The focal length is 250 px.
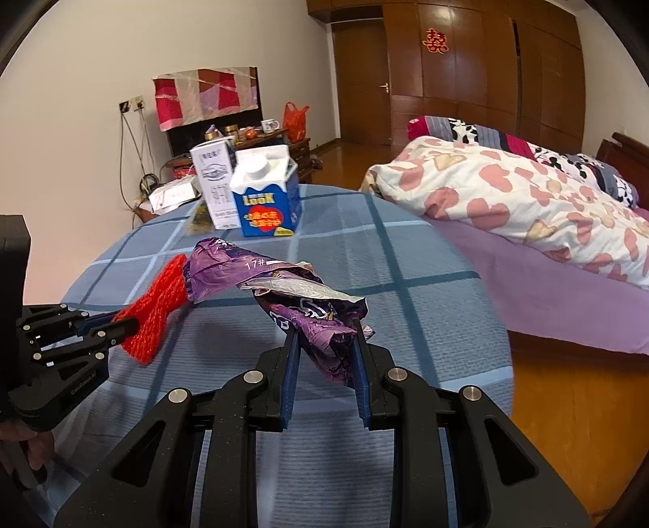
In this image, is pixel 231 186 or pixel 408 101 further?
pixel 408 101

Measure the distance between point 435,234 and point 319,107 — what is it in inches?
137.07

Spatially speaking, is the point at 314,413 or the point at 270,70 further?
the point at 270,70

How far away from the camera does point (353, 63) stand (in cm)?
279.7

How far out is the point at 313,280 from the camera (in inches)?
5.72

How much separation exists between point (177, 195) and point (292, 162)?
979 mm

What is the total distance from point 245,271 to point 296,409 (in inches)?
3.70

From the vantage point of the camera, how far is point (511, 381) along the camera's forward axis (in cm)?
12.6

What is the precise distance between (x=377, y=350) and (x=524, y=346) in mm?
964

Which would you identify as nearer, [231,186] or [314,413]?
[314,413]

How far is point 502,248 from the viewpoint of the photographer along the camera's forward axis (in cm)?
52.5

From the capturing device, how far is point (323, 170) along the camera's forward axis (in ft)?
8.398

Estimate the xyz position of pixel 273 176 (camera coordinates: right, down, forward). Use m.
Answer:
(-0.055, -0.105, 0.276)

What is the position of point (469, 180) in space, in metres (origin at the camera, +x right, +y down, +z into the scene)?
(0.388, -0.226, 0.548)

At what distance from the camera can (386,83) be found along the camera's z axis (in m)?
2.767

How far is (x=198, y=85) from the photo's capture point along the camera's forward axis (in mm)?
1134

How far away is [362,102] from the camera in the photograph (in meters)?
3.142

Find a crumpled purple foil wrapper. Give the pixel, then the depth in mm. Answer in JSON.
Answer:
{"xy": [283, 293], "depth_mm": 133}

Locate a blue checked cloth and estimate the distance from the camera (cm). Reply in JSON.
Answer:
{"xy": [405, 284], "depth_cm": 21.8}
